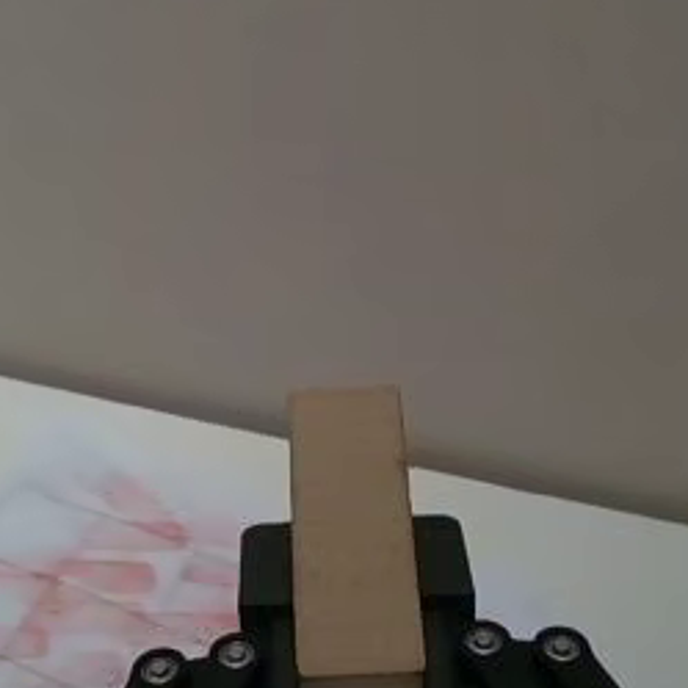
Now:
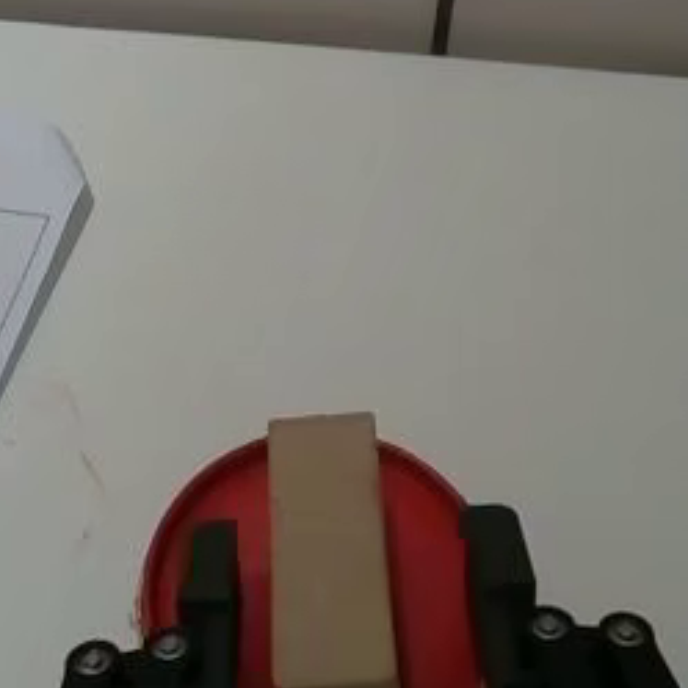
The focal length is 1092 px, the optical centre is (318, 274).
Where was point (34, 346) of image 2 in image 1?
out of view
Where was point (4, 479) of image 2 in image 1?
out of view
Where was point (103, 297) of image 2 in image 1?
out of view
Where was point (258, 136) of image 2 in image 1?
[649, 596]
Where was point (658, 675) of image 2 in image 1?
on the gripper
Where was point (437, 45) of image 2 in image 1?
out of view
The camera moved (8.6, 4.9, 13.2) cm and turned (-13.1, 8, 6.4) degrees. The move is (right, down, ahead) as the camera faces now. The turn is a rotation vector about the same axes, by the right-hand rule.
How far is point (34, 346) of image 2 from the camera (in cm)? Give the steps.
In image 1: out of view, so can't triangulate
Depth ≈ 24.3 cm
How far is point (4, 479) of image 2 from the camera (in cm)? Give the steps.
In image 1: out of view, so can't triangulate
Depth ≈ 22.2 cm
